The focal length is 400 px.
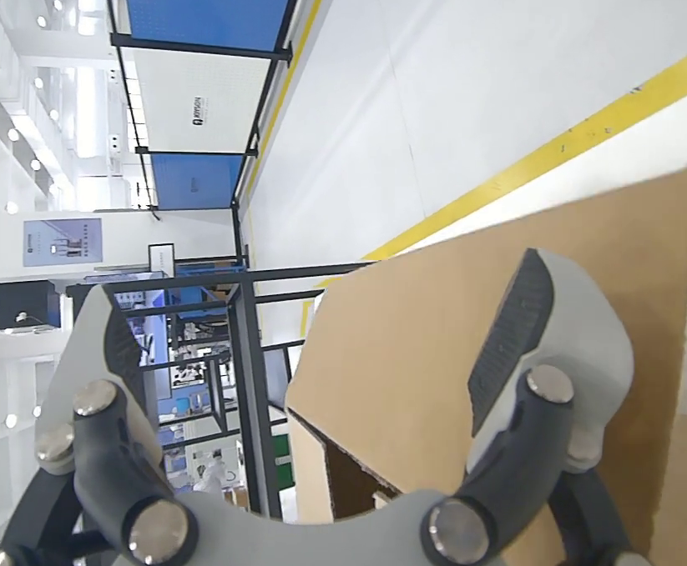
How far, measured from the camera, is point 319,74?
91.92 inches

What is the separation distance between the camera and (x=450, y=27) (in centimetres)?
126.4

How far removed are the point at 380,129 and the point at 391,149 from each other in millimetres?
134

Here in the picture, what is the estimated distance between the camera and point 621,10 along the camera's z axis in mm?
775

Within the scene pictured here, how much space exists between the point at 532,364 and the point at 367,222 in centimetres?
192.6

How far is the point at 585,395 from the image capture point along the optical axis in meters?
0.08

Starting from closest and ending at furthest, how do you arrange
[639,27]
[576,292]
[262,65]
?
[576,292], [639,27], [262,65]

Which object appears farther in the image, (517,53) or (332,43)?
(332,43)

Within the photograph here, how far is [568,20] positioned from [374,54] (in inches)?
39.92

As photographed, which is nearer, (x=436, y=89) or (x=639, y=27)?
(x=639, y=27)

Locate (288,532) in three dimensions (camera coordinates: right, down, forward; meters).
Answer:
(-0.009, 0.038, 0.064)

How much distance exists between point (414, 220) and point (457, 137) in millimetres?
391

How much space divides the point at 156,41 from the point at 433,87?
1.94m

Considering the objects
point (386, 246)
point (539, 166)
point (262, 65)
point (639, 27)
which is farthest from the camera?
point (262, 65)

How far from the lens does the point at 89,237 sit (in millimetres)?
3535

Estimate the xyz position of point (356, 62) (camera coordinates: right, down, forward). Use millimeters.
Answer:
(54, -1043, 1880)

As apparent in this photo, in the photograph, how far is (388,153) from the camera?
172.2cm

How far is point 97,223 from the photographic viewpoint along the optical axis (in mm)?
3573

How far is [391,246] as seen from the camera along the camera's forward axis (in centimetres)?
178.9

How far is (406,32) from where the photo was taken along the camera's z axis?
1.49 m

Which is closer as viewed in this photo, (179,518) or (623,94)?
(179,518)

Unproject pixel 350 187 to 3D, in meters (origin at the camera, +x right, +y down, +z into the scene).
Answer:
(0.017, -0.465, 2.125)

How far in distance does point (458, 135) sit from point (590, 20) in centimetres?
50.7
